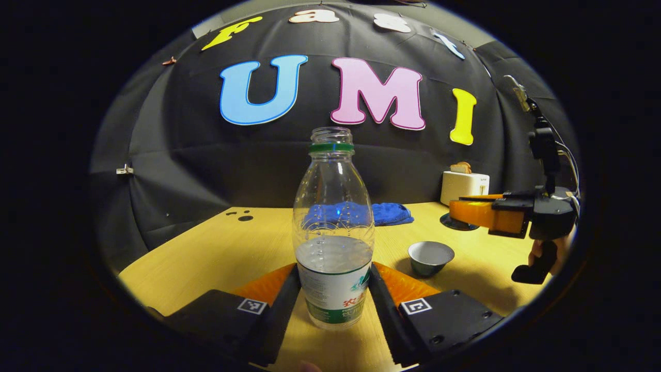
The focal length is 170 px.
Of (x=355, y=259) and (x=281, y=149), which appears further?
(x=281, y=149)

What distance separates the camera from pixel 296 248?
0.108 m

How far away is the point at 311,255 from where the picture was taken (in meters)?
0.100

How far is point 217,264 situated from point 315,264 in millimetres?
288

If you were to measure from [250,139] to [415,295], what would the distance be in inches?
23.04

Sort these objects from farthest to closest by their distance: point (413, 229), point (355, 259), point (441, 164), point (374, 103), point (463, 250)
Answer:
point (441, 164)
point (374, 103)
point (413, 229)
point (463, 250)
point (355, 259)

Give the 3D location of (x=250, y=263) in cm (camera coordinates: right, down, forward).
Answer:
(-16.3, 16.5, 26.7)

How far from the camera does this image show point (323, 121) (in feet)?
1.589

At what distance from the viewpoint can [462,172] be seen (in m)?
0.522

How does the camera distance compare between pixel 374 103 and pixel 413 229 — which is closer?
pixel 413 229

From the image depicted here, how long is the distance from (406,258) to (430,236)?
125 millimetres

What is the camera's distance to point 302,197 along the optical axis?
0.105 m

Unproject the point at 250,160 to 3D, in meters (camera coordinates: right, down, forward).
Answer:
(-0.285, -0.109, 0.512)

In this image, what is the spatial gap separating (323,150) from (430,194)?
697 millimetres

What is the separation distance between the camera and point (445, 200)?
24.04 inches

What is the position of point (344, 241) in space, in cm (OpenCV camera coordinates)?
(0.6, 3.6, 9.8)

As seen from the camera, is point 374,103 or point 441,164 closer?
point 374,103

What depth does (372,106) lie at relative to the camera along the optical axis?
47.8cm

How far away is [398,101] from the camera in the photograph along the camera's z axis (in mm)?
478

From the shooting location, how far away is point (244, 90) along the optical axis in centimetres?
40.4

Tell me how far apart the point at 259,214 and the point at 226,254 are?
273 mm

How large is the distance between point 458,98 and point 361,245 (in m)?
0.823

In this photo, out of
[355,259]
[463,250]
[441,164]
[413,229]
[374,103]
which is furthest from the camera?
[441,164]
